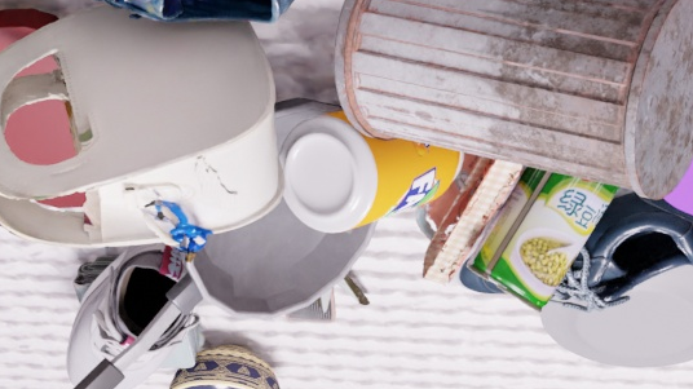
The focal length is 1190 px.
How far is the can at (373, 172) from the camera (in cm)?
83.5
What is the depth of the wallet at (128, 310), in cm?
111.9
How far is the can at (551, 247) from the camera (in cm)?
88.1
